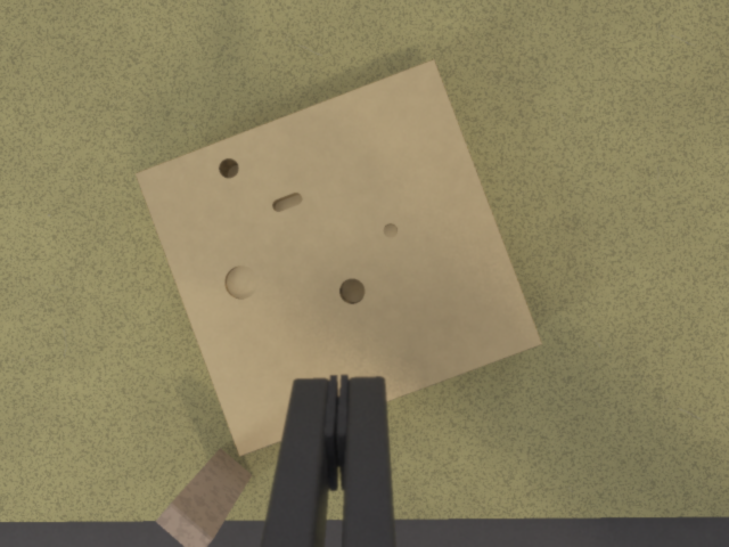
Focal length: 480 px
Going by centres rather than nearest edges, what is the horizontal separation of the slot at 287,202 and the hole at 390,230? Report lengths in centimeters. 5.0
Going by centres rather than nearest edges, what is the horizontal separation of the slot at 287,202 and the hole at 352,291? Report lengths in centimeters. 5.2
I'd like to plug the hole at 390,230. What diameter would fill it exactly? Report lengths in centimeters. 0.7
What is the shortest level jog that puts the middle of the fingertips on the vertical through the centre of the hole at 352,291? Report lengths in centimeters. 3.1
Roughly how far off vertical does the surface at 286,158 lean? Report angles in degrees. 90
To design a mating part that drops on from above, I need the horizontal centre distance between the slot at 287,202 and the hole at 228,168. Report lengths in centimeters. 3.2
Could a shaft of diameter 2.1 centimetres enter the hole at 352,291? no
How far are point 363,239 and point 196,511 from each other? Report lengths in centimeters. 13.5
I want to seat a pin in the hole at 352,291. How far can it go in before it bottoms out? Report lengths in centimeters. 1.8
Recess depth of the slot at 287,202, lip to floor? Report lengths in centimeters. 0.6
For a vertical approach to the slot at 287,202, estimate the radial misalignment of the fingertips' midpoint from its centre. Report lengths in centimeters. 7.9
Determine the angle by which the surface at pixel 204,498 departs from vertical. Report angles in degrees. 0
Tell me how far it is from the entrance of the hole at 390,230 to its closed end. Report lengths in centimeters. 0.4
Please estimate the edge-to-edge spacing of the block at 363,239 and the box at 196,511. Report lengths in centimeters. 1.5
